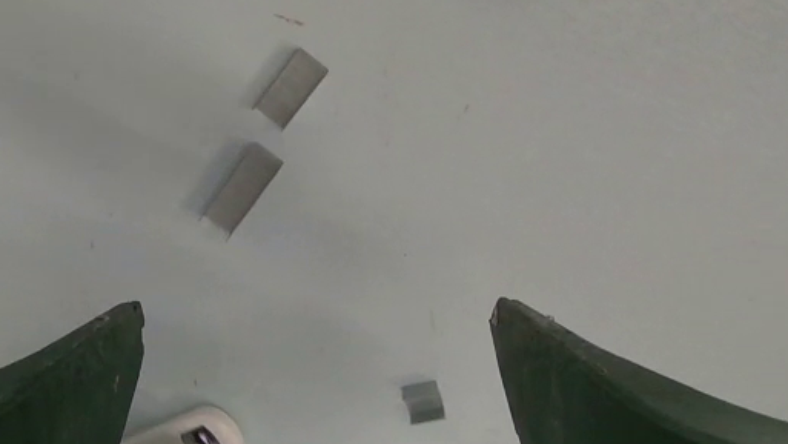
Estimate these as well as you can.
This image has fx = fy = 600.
gripper opening for the tiny grey staple strip near column 303, row 72: 0.013 metres
max dimension of the tiny grey staple strip near column 303, row 72: 0.026 metres
